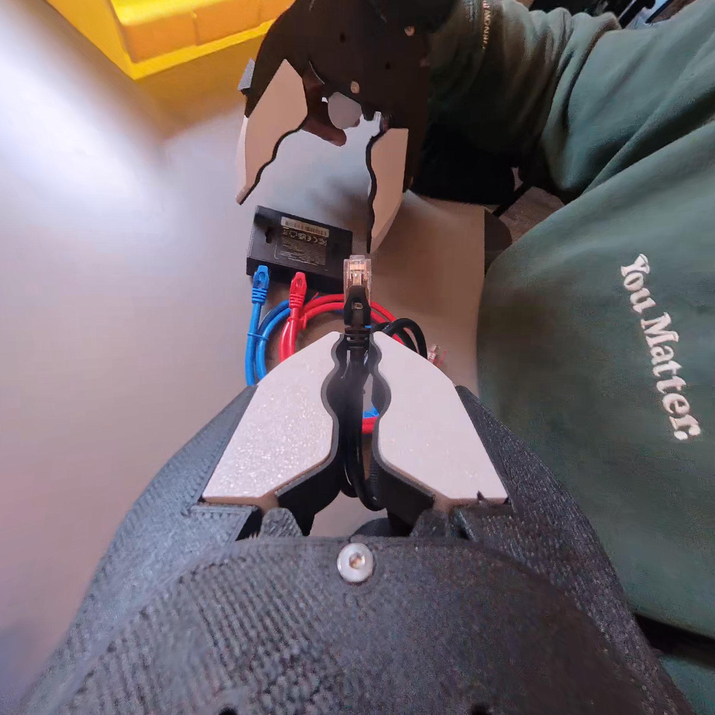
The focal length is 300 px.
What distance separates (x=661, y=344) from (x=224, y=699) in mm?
274

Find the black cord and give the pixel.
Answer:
(355,309)

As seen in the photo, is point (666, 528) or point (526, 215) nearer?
point (666, 528)

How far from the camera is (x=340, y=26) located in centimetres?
17.3

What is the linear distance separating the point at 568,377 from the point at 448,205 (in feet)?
0.79

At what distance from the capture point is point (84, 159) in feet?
0.76

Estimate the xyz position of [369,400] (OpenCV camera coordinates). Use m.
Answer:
(0.010, 0.037, 0.255)

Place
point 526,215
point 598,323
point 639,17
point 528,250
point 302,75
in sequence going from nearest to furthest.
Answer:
1. point 302,75
2. point 598,323
3. point 528,250
4. point 526,215
5. point 639,17

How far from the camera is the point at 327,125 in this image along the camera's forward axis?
0.773 ft

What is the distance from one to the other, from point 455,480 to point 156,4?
379 mm

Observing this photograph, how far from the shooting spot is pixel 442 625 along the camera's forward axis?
43mm

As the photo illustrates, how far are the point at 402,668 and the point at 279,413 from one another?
0.06 meters

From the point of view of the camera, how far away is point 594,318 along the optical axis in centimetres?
22.8

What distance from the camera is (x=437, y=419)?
0.08 meters

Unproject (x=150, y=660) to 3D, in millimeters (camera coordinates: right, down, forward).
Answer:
(-28, 40, 40)

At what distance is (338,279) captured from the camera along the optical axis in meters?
0.25

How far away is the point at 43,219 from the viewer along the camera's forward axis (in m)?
0.21

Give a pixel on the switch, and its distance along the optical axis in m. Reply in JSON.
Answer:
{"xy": [299, 247], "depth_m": 0.243}

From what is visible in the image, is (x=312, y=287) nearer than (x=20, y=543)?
No
